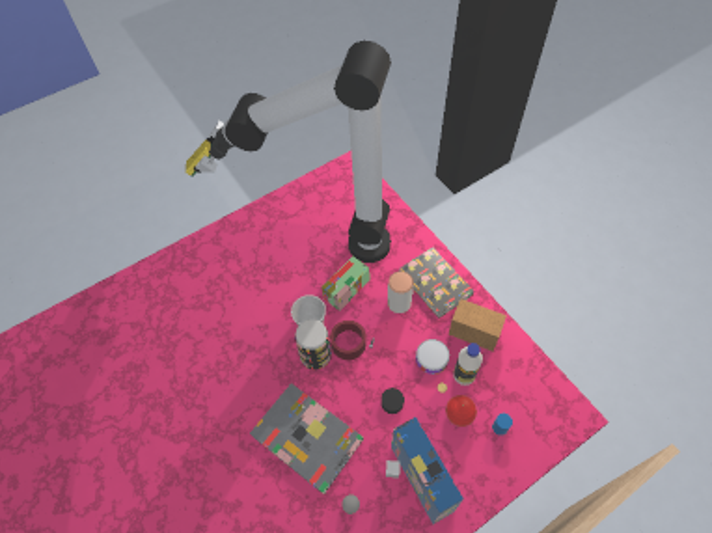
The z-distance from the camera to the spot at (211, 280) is 5.5 feet.
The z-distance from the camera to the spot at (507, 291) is 7.8 feet.
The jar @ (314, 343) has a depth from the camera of 4.6 feet.
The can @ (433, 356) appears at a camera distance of 4.9 feet.
